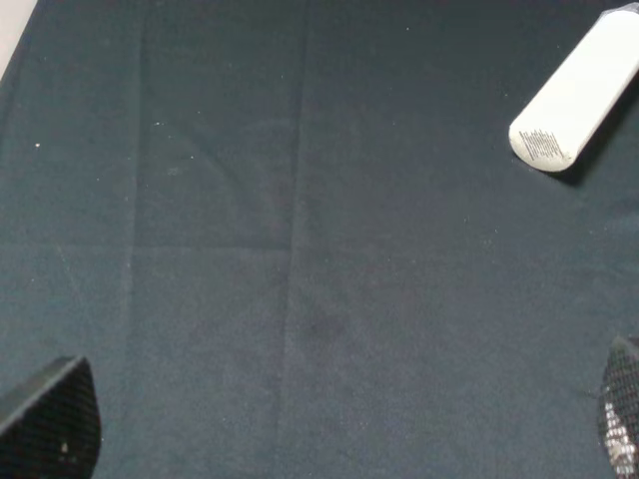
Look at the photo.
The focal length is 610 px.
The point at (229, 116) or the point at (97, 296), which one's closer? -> the point at (97, 296)
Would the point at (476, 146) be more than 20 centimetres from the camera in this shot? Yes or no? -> yes
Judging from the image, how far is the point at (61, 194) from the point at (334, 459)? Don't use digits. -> twenty-five centimetres
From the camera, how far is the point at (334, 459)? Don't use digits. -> thirty-four centimetres
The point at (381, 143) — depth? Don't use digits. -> forty-six centimetres
